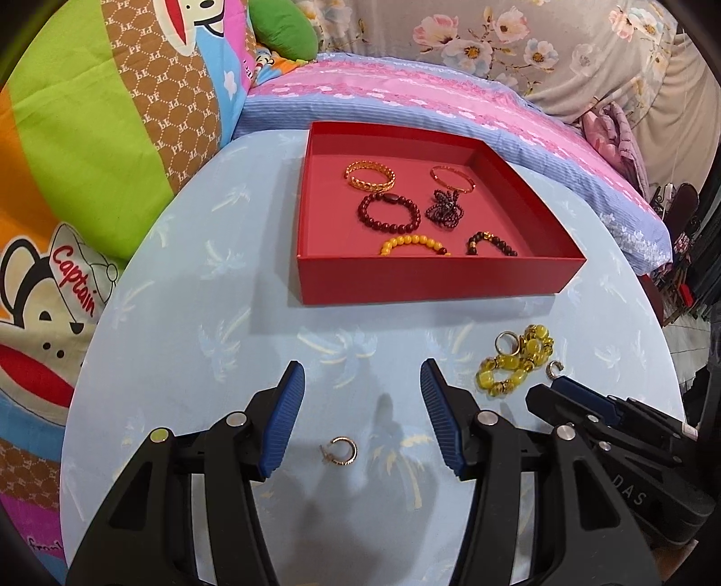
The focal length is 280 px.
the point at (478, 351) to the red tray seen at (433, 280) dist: 0.063 meters
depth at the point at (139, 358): 0.148 meters
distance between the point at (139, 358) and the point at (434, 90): 0.815 meters
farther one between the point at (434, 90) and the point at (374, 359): the point at (434, 90)
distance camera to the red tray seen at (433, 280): 0.180 meters
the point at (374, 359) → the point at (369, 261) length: 0.062 meters
